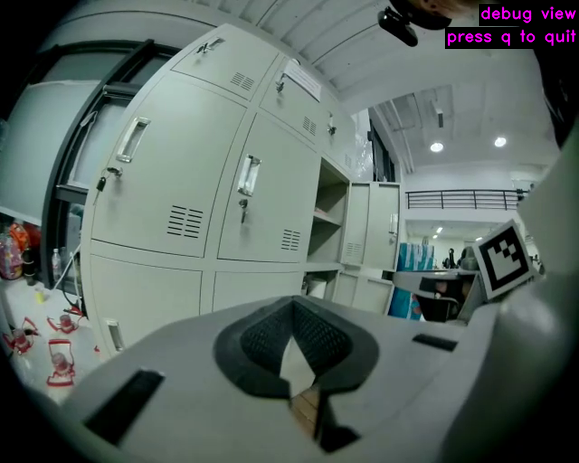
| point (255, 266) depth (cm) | 35.3 |
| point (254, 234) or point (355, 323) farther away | point (254, 234) |
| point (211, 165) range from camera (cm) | 27.0 |
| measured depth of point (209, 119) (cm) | 25.0 |
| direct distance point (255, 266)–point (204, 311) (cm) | 17.2 |
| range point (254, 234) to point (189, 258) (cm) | 16.5 |
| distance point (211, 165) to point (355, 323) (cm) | 36.3 |
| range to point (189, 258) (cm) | 25.2 |
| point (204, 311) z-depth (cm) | 26.9 |
